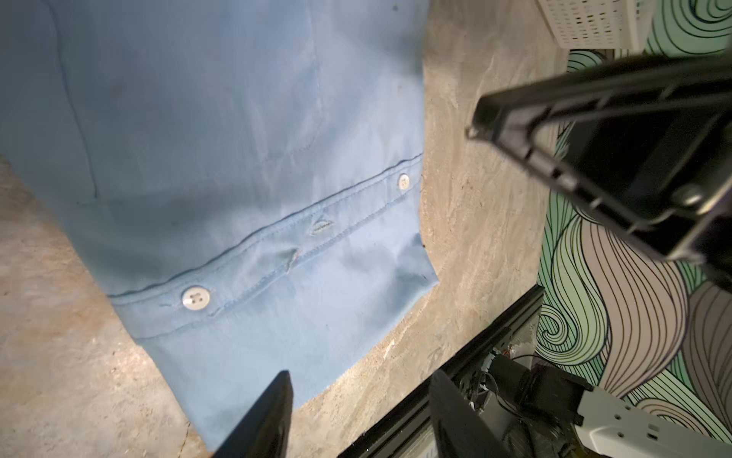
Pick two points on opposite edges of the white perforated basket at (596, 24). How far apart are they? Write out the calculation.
True size: about 14.8 cm
Edges: (549, 25), (650, 25)
Apparent size = 650 - 549 = 101 px
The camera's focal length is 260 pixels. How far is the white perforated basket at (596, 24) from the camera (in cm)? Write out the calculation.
Depth = focal length * true size / apparent size = 260 * 14.8 / 101 = 38.1 cm
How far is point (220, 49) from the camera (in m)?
0.108
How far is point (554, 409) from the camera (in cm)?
37.5
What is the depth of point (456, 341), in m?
0.400
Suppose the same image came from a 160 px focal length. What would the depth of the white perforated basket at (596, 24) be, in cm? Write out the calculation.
Depth = focal length * true size / apparent size = 160 * 14.8 / 101 = 23.4 cm
